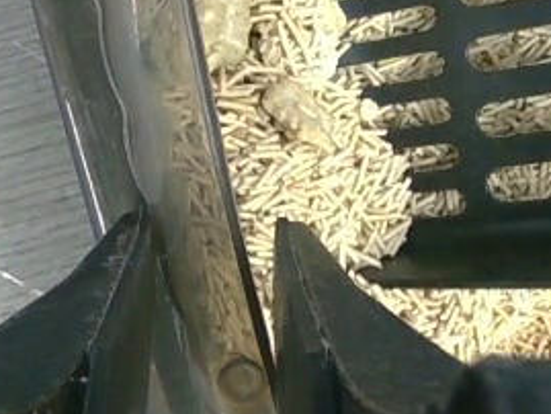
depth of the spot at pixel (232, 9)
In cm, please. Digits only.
18
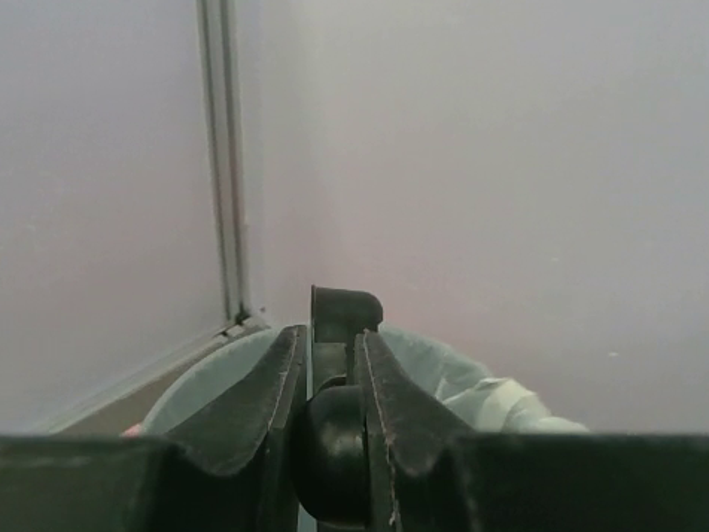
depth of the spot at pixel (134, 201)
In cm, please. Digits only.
65
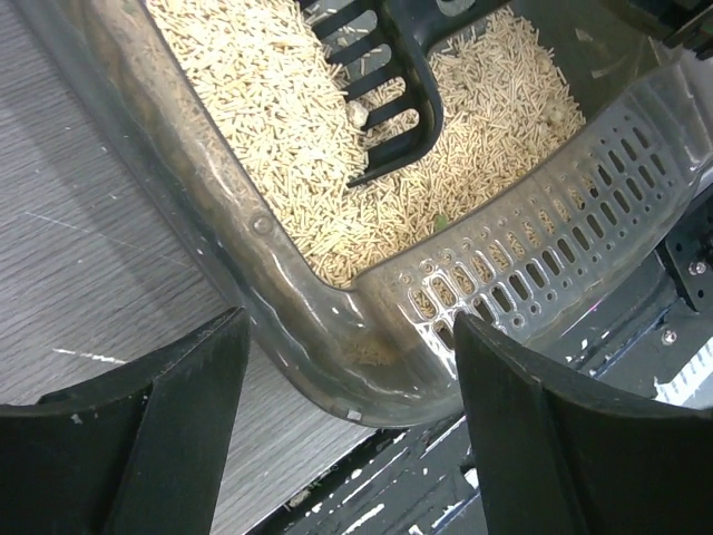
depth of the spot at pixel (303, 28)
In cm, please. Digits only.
20
